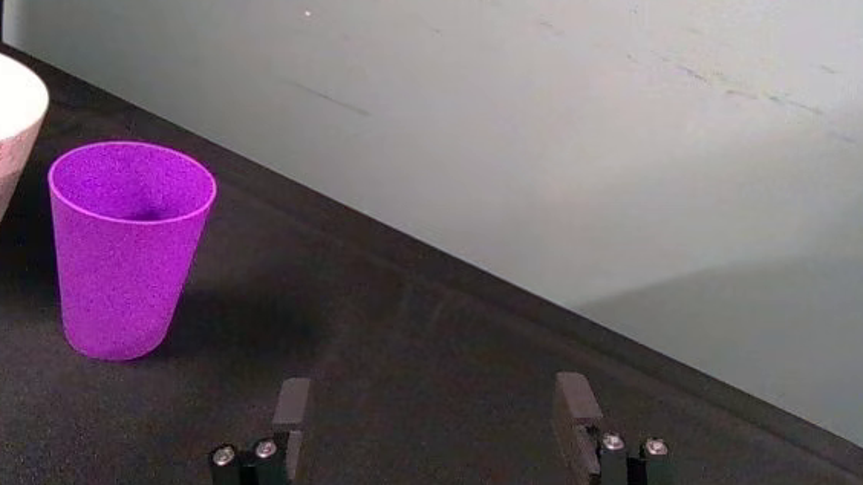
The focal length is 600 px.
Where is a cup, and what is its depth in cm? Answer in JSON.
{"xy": [129, 202], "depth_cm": 29.4}
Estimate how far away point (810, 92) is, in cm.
61.0
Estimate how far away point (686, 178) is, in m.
0.68
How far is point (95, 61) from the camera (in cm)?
87.4
